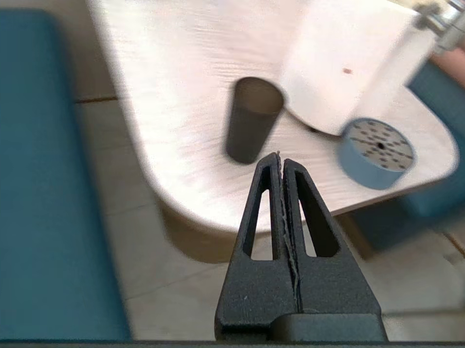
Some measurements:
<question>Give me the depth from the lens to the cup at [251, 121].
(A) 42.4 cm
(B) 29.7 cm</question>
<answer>(A) 42.4 cm</answer>
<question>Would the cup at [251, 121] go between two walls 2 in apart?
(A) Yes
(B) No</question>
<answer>(B) No</answer>
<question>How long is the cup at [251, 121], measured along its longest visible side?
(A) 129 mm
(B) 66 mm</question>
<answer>(A) 129 mm</answer>
